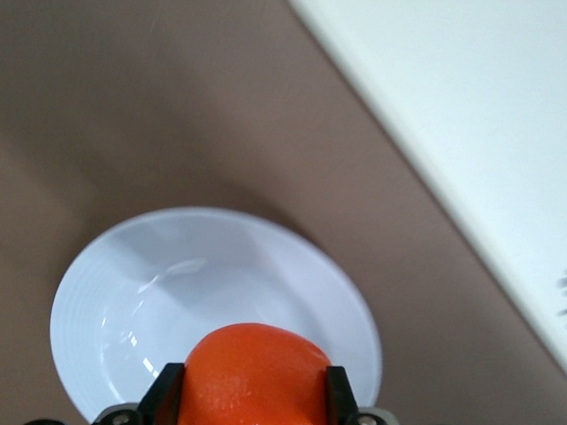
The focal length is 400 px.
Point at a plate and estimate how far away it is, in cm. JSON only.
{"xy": [170, 275], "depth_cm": 25.4}
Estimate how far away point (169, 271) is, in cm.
25.2
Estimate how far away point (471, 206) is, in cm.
23.3
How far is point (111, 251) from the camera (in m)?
0.24
